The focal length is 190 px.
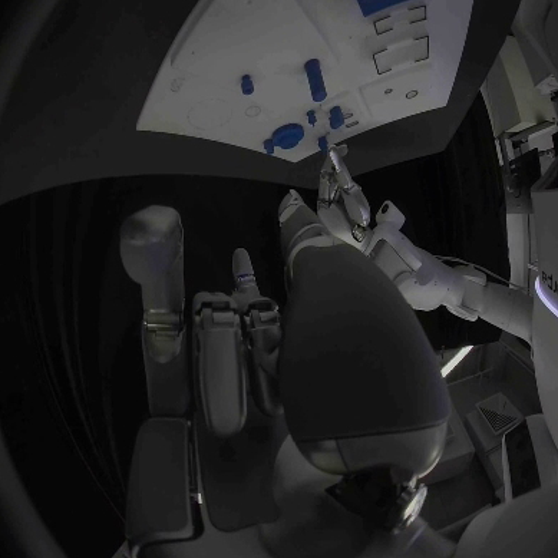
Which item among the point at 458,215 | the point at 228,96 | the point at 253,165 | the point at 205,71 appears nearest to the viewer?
the point at 205,71

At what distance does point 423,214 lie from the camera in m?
0.991

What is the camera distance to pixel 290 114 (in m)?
0.269

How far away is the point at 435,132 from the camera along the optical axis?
0.359 meters

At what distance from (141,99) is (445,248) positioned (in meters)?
1.570

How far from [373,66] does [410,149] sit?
18.02 inches

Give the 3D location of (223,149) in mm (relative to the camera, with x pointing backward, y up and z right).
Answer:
(-339, 202, -112)

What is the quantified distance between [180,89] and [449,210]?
148.2cm

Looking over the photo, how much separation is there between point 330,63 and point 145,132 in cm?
25.9

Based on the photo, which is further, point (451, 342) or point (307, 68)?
point (451, 342)

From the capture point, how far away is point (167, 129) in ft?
0.726

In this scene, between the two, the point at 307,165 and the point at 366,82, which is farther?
the point at 307,165

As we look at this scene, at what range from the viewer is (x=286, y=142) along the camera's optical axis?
0.333 meters

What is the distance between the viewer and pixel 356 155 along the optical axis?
0.501 m

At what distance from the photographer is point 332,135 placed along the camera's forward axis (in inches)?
14.33

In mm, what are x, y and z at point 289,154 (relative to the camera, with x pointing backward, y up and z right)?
(-423, 238, 22)

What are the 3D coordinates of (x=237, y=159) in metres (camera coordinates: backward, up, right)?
(-0.398, 0.213, -0.096)

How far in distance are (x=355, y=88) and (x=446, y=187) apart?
123.8cm

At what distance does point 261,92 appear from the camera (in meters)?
0.200

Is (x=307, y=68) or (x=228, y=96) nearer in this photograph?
(x=307, y=68)

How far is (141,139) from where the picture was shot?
0.222 m

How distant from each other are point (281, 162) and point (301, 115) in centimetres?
19.8

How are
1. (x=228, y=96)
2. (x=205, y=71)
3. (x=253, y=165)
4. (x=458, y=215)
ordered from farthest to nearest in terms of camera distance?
(x=458, y=215) → (x=253, y=165) → (x=228, y=96) → (x=205, y=71)
